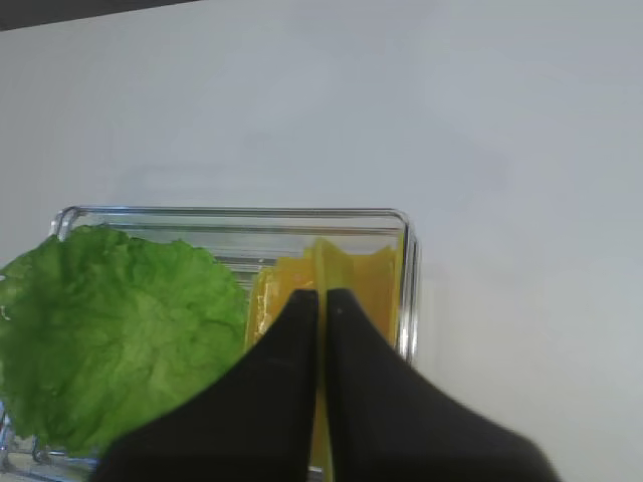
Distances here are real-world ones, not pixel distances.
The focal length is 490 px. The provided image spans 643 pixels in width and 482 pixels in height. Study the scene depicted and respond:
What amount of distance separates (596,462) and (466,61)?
0.228 m

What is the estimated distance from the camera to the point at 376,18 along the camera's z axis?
342mm

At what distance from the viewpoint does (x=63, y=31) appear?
45.1 centimetres

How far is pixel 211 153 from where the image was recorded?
1.136 ft

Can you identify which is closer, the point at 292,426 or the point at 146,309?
the point at 292,426

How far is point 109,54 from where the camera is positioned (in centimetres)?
41.8

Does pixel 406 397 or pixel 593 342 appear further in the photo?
pixel 593 342

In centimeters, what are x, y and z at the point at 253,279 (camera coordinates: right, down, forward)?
(-3.9, 3.0, 26.9)

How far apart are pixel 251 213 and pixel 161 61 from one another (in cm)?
21.8

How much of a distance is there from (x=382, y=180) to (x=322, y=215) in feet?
0.270

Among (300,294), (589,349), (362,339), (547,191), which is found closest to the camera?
(362,339)

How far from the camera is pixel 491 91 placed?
296 mm

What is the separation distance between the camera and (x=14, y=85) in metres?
0.445

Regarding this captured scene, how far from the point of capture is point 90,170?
378mm

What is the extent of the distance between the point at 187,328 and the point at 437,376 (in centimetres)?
13.5

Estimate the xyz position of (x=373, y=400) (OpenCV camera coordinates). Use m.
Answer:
(0.007, 0.024, 0.069)

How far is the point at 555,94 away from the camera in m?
0.283

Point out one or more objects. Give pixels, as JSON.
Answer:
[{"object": "cheese", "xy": [322, 263]}]
